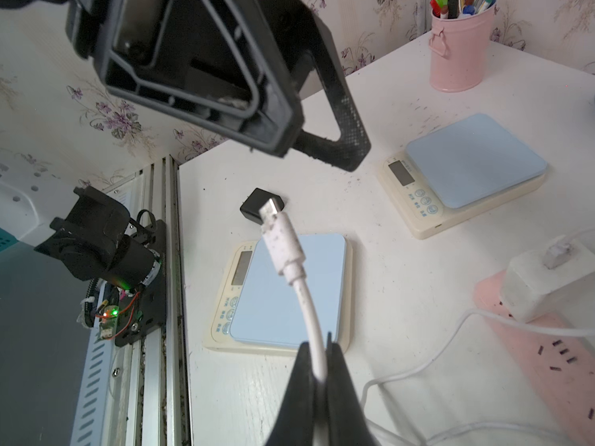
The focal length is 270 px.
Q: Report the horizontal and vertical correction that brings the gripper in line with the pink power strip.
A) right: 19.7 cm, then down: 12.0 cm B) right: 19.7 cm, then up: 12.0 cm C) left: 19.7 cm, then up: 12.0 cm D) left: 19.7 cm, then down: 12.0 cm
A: A
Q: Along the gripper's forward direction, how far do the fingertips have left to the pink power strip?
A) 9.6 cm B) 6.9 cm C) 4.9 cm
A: C
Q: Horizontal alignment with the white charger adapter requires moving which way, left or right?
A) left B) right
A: B
